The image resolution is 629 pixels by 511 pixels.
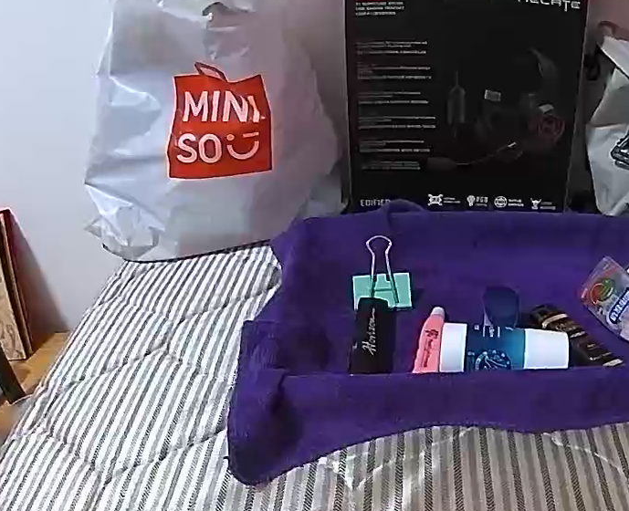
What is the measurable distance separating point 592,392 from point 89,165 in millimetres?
465

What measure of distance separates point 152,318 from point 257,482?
208mm

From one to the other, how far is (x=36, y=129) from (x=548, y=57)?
23.66 inches

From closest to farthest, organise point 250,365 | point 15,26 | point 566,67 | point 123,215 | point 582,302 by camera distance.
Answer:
point 250,365 → point 582,302 → point 566,67 → point 123,215 → point 15,26

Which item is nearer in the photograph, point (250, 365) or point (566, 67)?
point (250, 365)

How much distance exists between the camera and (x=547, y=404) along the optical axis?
28.0 cm

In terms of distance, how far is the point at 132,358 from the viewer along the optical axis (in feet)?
1.327

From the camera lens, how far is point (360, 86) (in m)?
0.491

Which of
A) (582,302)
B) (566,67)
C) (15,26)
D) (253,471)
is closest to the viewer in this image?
(253,471)

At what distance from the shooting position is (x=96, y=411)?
1.169 ft

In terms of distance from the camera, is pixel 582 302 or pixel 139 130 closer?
pixel 582 302

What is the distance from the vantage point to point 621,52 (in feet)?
1.398

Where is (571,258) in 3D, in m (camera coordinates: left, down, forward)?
(-0.214, -0.004, 0.442)

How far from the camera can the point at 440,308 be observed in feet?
1.252

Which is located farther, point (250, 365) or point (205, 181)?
point (205, 181)

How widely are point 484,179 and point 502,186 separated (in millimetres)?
19

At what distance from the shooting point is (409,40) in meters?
0.465

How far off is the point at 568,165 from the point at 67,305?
68.8cm

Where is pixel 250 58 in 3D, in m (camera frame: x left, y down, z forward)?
(0.052, -0.150, 0.405)

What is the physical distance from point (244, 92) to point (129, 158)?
0.126m

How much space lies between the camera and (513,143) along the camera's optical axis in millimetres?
495

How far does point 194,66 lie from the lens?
422 millimetres

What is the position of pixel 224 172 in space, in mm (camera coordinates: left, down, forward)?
(75, -71, 461)
